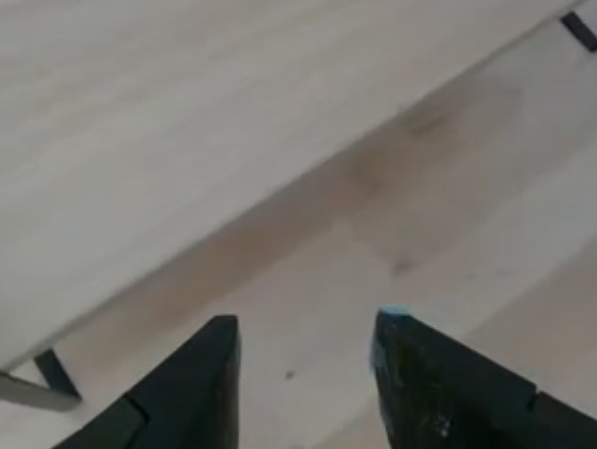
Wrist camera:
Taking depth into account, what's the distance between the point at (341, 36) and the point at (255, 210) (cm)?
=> Around 7.8 centimetres
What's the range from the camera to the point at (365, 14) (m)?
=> Around 0.250 metres
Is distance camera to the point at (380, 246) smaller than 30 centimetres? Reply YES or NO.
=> NO
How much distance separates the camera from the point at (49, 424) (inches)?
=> Around 12.5 inches
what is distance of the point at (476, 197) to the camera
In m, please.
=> Around 0.398 metres
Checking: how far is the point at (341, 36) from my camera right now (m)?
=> Around 0.245 metres
